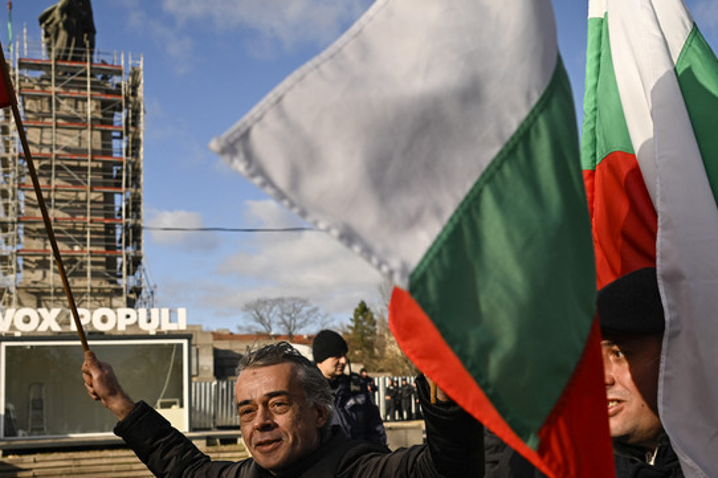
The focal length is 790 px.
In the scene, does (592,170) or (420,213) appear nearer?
(420,213)

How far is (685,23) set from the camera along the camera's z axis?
8.60 ft

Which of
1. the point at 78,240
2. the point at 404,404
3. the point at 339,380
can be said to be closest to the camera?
the point at 339,380

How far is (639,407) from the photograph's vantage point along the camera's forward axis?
2038 mm

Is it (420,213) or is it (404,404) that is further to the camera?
(404,404)

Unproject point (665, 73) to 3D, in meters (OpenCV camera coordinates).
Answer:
(0.89, -0.48, 2.37)

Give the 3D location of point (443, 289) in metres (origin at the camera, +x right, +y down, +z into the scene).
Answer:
(0.16, 0.10, 1.50)

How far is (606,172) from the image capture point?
2.73 meters

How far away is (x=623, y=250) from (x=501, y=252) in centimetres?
112

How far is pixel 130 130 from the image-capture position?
47.8 meters

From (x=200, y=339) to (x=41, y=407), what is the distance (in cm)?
1080

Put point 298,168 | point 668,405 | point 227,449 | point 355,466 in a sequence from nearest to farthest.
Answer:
1. point 298,168
2. point 668,405
3. point 355,466
4. point 227,449

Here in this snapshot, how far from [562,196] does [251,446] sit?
1.43 metres

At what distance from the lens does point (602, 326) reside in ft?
6.62

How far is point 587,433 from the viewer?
1.56m

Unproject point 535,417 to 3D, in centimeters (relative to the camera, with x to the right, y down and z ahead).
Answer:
(34, 34, 151)

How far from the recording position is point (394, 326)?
1.90 m

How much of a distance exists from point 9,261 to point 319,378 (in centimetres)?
4529

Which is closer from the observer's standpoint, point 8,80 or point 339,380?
point 8,80

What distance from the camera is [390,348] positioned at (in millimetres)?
61966

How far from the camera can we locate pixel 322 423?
2.66 meters

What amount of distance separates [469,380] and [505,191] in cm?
40

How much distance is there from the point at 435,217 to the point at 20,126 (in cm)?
188
